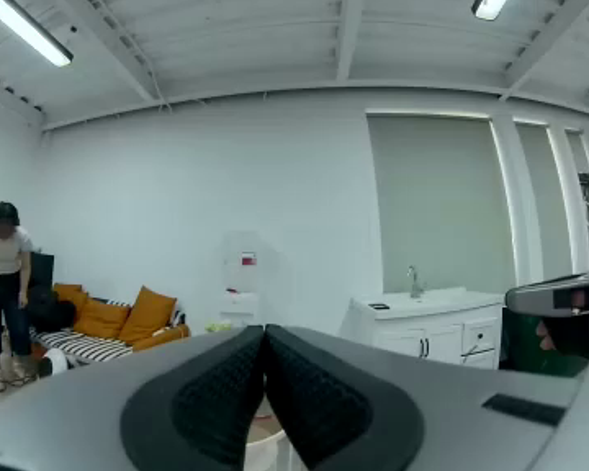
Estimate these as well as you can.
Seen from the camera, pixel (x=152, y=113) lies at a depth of 2.1 meters.
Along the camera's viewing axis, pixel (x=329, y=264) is 2.0 meters out.
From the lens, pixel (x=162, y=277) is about 2.0 meters away.
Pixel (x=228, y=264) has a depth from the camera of 1.8 meters.
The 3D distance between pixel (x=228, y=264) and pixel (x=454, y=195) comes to 2.0 meters.
